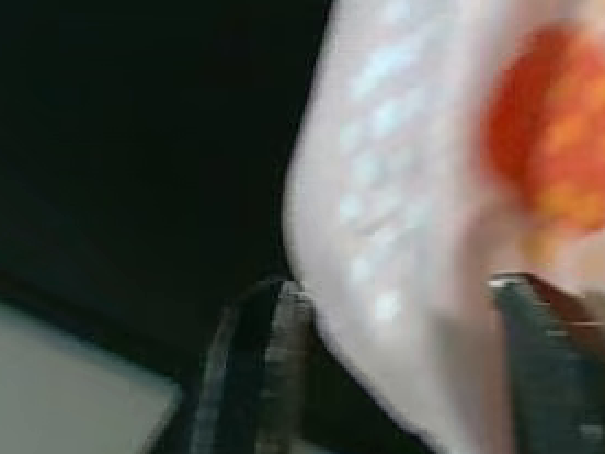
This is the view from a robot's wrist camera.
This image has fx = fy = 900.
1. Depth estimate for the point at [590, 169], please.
~0.119 m
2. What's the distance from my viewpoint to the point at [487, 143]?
~0.129 m
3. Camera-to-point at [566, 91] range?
~0.127 m
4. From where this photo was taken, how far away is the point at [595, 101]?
~0.121 m
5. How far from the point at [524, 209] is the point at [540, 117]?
~0.014 m
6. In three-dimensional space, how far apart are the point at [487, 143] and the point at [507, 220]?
~0.012 m
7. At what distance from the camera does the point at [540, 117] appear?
~0.128 m
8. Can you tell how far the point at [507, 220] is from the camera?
~0.126 m
